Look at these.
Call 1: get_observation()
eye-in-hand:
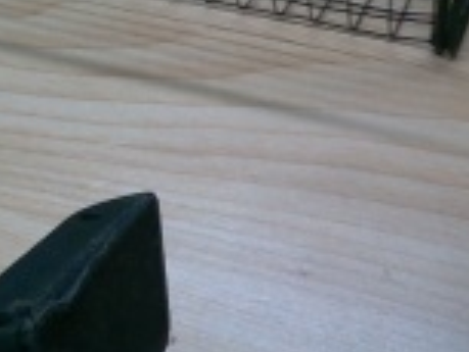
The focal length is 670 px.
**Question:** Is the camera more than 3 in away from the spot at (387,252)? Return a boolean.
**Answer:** true

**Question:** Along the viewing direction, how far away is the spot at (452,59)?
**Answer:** 8.0 in.

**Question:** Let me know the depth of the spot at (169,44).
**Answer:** About 9.0 in from the camera.

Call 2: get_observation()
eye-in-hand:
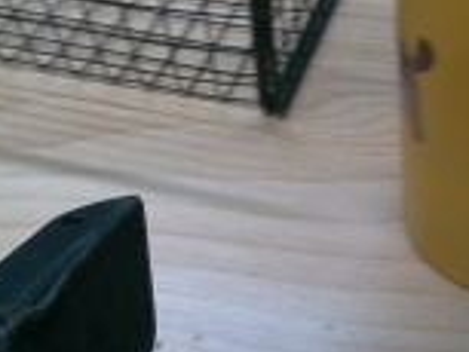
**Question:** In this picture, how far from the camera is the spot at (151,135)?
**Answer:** Roughly 8.7 in.

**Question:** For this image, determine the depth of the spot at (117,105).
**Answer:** It's 9.2 in away.

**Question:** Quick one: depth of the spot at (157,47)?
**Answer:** I'd estimate 9.9 in.

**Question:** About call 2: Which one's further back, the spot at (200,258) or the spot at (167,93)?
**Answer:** Farther: the spot at (167,93)

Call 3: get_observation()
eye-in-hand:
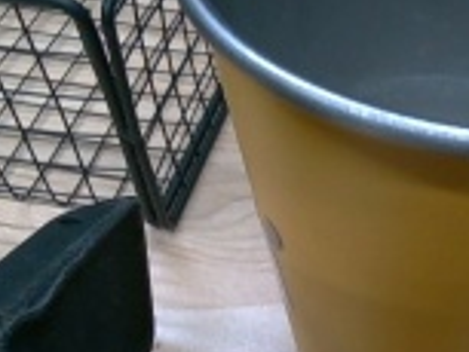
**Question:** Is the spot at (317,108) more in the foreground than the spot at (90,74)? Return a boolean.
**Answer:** true

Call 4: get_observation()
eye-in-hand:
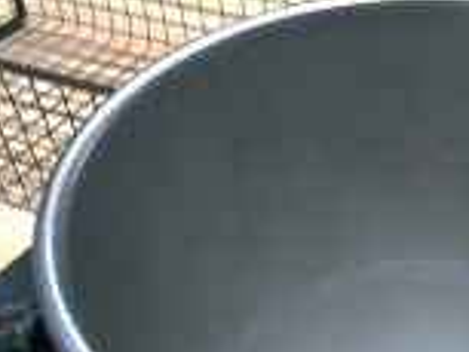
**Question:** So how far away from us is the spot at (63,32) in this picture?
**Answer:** I'd estimate 17.1 in.

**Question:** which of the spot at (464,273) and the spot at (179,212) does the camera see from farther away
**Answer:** That's the spot at (464,273).

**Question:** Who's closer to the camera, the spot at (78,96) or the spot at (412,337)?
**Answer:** The spot at (412,337) is nearer.

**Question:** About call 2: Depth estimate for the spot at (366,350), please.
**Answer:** Maybe 6.3 in.

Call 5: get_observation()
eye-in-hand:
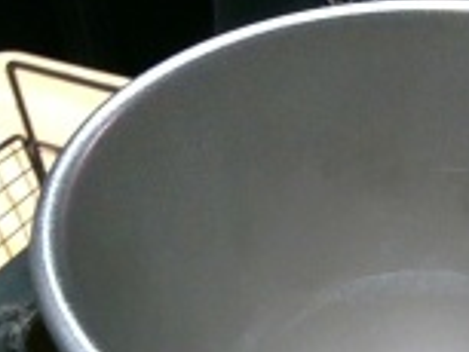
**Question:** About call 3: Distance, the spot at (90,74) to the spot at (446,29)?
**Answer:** I get 6.1 in.

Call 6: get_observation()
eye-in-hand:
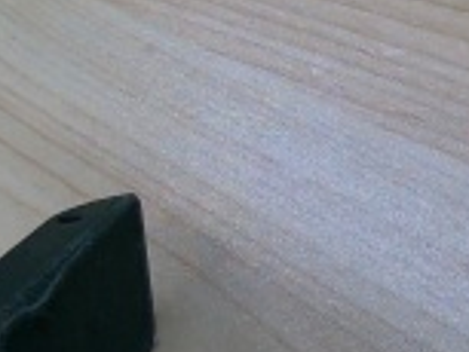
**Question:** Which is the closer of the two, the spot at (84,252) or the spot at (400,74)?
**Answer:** The spot at (84,252) is in front.

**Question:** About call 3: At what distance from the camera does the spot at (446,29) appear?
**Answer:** Somewhere near 5.3 in.

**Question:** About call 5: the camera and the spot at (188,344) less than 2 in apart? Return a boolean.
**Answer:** false

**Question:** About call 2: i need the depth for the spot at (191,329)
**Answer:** About 6.8 in from the camera.

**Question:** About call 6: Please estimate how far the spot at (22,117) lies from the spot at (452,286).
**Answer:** That's roughly 3.2 in.

